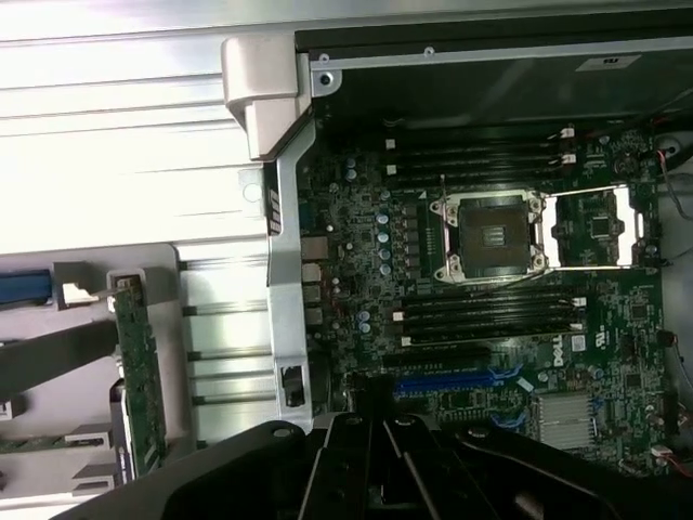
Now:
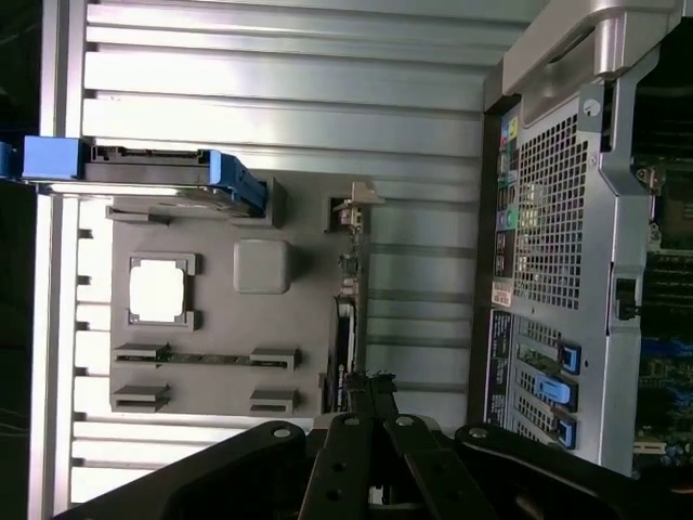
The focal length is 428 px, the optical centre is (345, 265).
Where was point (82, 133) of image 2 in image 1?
out of view
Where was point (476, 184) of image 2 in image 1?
hidden
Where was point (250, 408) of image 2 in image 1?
[76, 488]
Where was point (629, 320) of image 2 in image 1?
[300, 406]
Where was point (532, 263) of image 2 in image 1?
hidden
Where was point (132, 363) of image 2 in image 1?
out of view
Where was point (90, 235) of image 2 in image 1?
out of view
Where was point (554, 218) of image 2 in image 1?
hidden
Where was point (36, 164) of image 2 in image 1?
out of view
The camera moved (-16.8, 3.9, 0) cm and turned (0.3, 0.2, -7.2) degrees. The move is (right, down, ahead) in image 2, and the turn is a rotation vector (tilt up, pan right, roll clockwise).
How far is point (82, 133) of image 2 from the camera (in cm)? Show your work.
In image 1: out of view, so can't triangulate
Depth by eye ~ 36.5 cm
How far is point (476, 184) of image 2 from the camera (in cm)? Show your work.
In image 1: hidden, so can't triangulate
Depth by eye ~ 36.5 cm
